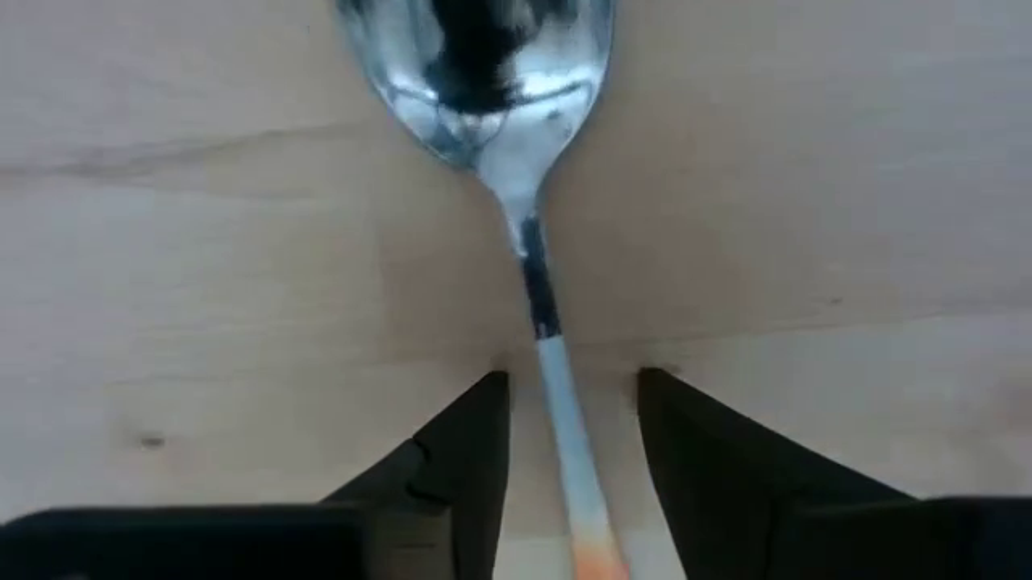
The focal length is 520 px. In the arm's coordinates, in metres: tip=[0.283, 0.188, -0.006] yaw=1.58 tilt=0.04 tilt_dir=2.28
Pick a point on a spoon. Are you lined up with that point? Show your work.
Spoon: at (511, 178)
Going straight down, the gripper lands at: (568, 386)
Gap right in the picture ≈ -0.012 m
Gap up in the picture ≈ 0.043 m
Picture right, in the arm's axes = (cos(yaw), sin(yaw)) = (cos(1.58), sin(1.58)) = (-0.009, 1.000)
Picture up, in the arm's axes = (-sin(yaw), cos(yaw)) = (-1.000, -0.009)
Move = gap right × picture right + gap up × picture up = -0.012 × (-0.009, 1.000) + 0.043 × (-1.000, -0.009) = (-0.043, -0.012) m
Target = tip + move = (0.283, 0.188) + (-0.043, -0.012) = (0.240, 0.176) m
Distance to move = √((-0.043)² + (-0.012)²) = 0.045 m
Lined up (within 0.02 m)? 0.045 ≥ 0.02, so no
